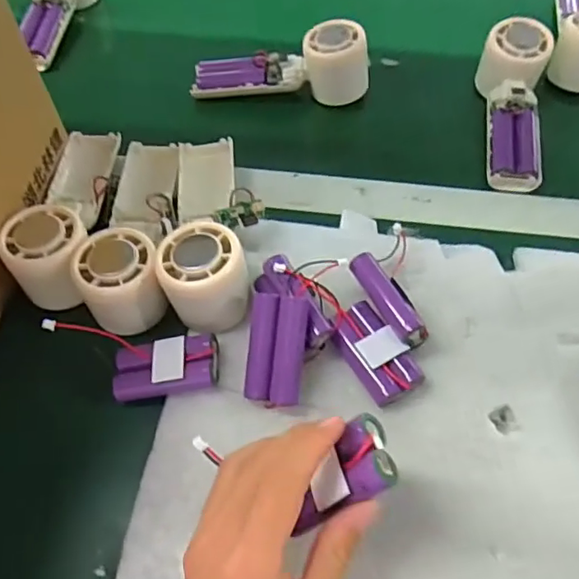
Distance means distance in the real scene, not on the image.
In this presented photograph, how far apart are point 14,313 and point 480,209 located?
0.359m

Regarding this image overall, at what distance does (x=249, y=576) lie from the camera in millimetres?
217

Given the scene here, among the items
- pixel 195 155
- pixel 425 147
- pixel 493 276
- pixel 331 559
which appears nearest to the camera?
pixel 331 559

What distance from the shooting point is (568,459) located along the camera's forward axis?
1.088ft

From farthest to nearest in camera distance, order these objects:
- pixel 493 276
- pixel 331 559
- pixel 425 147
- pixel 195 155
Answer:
pixel 425 147
pixel 195 155
pixel 493 276
pixel 331 559

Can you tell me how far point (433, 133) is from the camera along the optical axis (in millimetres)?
568

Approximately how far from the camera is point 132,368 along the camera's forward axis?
361mm

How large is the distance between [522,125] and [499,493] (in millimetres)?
311

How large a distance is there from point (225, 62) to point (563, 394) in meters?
0.404

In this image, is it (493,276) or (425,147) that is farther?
(425,147)

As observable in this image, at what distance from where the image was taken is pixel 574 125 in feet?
1.823

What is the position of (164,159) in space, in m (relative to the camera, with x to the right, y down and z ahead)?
(-0.101, -0.105, 0.448)

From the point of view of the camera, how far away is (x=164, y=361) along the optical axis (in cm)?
35.0

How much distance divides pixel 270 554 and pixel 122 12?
2.036 ft

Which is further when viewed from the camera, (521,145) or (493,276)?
(521,145)

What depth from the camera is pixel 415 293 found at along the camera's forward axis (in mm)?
397

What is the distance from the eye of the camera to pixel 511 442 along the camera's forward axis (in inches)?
13.32

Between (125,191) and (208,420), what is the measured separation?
196mm

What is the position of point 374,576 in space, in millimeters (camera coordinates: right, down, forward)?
(46, 156, 301)

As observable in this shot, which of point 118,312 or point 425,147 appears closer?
point 118,312

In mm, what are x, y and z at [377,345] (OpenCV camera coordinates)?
(55, 35, 352)

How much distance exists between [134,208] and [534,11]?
0.585m

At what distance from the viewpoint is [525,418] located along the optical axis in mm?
348
